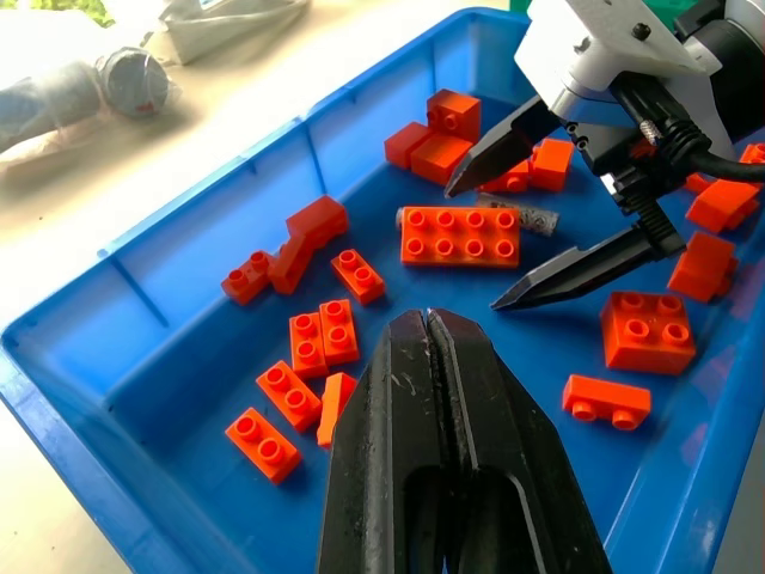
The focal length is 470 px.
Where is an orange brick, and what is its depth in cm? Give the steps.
Position in the image: (271, 453)
Opposite edges: (238, 419), (290, 472)
Apparent size = √((290 − 238)² + (472 − 419)²) = 74 px
True size ≈ 2.9 cm
Distance = focal length × true size / apparent size = 470 × 2.9 / 74 = 18.4 cm
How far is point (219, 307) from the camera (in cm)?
23.6
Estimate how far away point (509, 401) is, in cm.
6.6
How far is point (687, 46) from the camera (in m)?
0.163
